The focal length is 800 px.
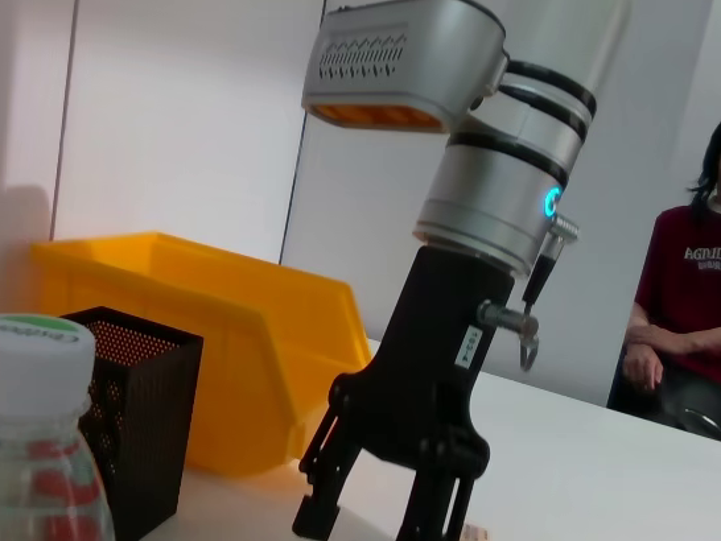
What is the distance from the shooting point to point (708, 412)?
2.04 meters

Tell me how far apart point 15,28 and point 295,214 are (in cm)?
49.2

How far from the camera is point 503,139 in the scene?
37.6 centimetres

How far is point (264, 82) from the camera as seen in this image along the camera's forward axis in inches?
32.54

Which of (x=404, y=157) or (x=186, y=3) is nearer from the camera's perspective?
(x=186, y=3)

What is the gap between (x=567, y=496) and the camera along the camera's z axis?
2.013 feet

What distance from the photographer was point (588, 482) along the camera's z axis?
0.65m

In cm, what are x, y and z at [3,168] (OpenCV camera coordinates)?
(-23.1, -6.6, 51.8)

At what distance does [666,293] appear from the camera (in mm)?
2357

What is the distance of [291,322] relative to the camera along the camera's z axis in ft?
2.08

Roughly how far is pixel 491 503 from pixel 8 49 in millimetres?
441

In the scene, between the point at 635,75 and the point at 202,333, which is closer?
the point at 202,333

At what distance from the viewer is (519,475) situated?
0.64m

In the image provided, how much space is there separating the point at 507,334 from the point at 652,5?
1.233 feet

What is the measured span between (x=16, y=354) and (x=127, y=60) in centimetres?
45.9

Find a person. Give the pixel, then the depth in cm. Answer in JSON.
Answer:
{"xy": [715, 289], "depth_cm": 226.1}

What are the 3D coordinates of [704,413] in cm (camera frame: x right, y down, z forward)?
(85.2, 35.6, 203.8)
